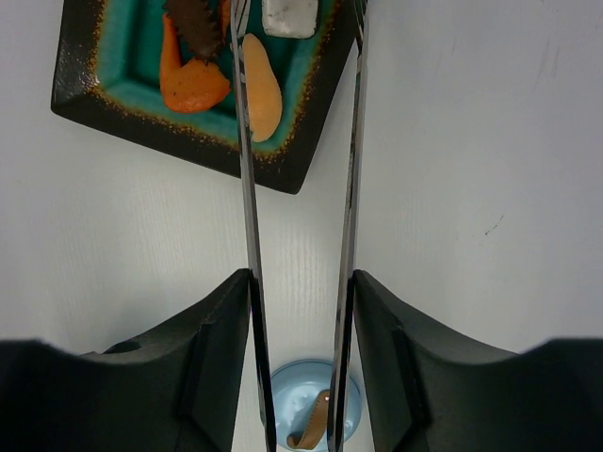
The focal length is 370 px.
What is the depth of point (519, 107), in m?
0.31
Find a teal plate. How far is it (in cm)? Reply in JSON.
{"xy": [105, 87], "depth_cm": 28.6}
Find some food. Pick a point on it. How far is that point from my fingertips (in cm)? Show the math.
Where the fingertips would meet: pixel (300, 278), depth ≈ 14.9 cm
Food: pixel (265, 99), depth ≈ 28.5 cm
Ahead = object depth - fingertip depth = 28.5 - 14.9 = 13.6 cm
Right of the fingertips ≈ -2.9 cm
Down from the fingertips ≈ -12.1 cm
Total distance = √(ahead² + right² + down²) = √(13.6² + (-2.9)² + (-12.1)²) = 18.4 cm
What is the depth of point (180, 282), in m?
0.35
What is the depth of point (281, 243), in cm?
34.5
